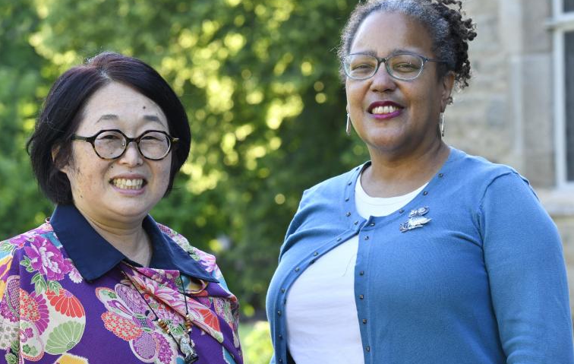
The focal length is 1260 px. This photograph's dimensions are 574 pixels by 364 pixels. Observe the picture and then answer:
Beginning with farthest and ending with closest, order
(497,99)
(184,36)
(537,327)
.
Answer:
(184,36)
(497,99)
(537,327)

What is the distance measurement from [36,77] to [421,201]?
1051 inches

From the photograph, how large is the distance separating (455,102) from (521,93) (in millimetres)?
750

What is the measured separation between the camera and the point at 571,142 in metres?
10.3

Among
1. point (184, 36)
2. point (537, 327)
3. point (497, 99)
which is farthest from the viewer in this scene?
point (184, 36)

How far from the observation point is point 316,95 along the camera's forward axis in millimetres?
19237

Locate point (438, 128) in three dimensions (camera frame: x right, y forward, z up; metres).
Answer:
(0.36, 3.02, 0.13)

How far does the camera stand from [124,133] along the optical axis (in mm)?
2801

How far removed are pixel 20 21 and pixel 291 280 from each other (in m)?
27.3

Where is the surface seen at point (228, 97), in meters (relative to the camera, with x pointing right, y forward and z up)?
(-0.93, 20.12, 1.34)

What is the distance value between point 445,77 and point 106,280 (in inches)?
36.5

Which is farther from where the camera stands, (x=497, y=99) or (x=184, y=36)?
(x=184, y=36)

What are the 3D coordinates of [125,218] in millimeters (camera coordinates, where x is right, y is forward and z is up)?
(-361, 2825, -81)

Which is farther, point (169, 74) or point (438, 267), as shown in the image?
point (169, 74)

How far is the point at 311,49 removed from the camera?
17469mm

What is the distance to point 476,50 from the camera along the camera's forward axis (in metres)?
10.8

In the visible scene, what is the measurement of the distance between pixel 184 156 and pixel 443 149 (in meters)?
0.62

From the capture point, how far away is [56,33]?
19.9m

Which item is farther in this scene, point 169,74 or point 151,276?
point 169,74

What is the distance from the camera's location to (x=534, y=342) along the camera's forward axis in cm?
264

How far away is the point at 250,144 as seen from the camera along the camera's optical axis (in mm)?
20382

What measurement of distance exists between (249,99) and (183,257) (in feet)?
55.7

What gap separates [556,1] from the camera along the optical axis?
34.1 feet
